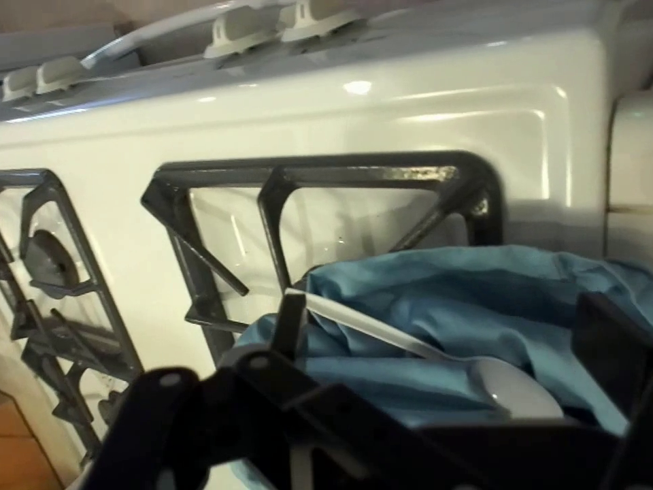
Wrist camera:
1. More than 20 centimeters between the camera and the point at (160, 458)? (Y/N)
N
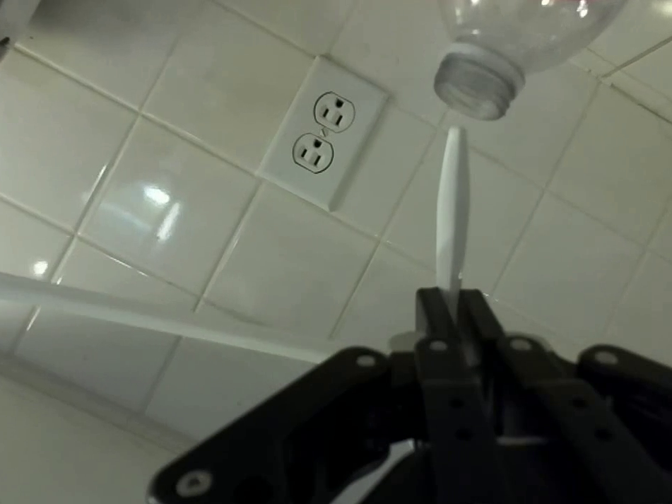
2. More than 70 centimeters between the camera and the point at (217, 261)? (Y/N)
N
